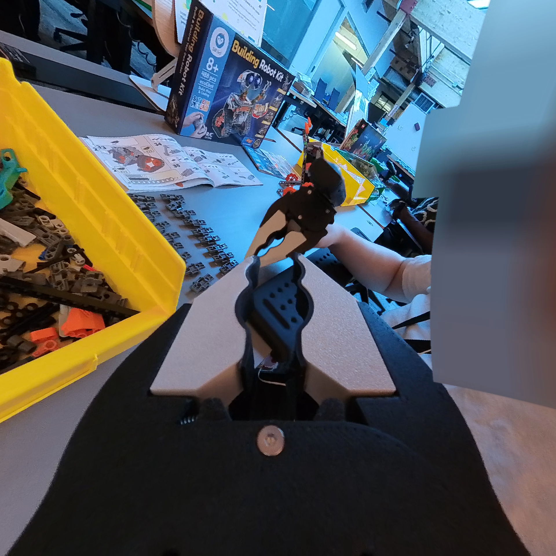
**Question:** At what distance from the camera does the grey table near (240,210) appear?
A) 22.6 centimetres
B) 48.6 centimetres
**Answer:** B) 48.6 centimetres

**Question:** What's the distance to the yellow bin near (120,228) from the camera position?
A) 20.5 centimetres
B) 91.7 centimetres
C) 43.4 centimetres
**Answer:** A) 20.5 centimetres

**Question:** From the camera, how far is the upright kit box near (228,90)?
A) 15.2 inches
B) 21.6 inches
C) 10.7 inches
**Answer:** B) 21.6 inches

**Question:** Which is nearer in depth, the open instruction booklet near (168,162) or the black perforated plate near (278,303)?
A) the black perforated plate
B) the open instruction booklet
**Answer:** A) the black perforated plate

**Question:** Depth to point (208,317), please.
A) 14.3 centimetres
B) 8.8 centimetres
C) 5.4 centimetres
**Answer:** B) 8.8 centimetres

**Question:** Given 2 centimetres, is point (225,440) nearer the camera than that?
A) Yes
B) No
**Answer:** B) No

